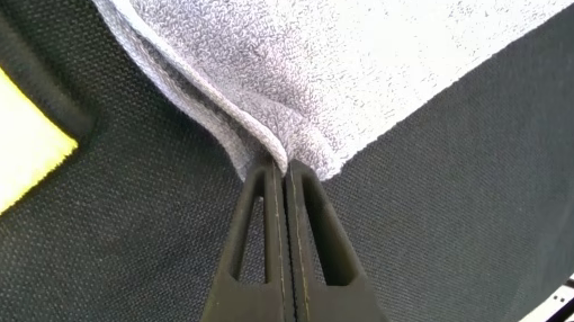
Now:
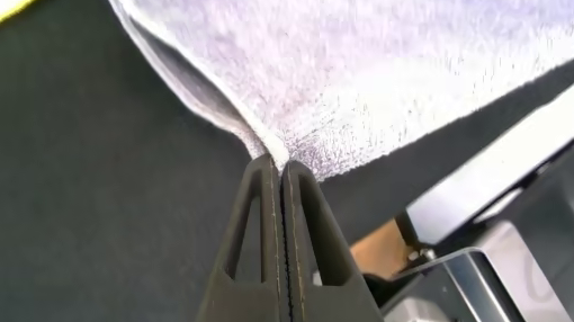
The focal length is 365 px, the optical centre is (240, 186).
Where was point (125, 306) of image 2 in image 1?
out of view
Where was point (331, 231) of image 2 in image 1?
on the gripper
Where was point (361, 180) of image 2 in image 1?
out of view
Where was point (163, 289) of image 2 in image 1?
out of view
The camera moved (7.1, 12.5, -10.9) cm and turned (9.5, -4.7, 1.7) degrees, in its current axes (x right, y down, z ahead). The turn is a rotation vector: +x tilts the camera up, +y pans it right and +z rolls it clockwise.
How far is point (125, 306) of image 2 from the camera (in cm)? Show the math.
Match in image 1: out of view, so can't triangulate
Depth by eye ≈ 24.2 cm
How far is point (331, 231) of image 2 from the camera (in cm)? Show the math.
Match in image 1: it moves with the camera, so can't triangulate
Depth by eye ≈ 9.8 cm
